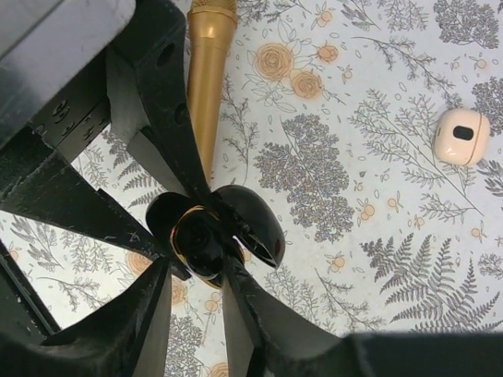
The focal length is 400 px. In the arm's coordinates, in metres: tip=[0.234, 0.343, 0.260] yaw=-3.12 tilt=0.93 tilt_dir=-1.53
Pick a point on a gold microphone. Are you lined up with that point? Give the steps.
Gold microphone: at (211, 54)
Going straight down, the gripper lands at: (196, 264)
Gap right in the image ≈ 0.007 m
Gap up in the image ≈ 0.181 m
Image right, in the arm's axes = (cos(yaw), sin(yaw)) = (cos(-3.12), sin(-3.12)) = (-1.000, -0.022)
Image up, in the arm's axes = (-sin(yaw), cos(yaw)) = (0.022, -1.000)
Move = gap right × image right + gap up × image up = 0.007 × (-1.000, -0.022) + 0.181 × (0.022, -1.000) = (-0.003, -0.181) m
Target = tip + move = (0.234, 0.343) + (-0.003, -0.181) = (0.231, 0.162) m
Distance to move = √((-0.003)² + (-0.181)²) = 0.181 m
Lined up (within 0.02 m)? 0.181 ≥ 0.02, so no
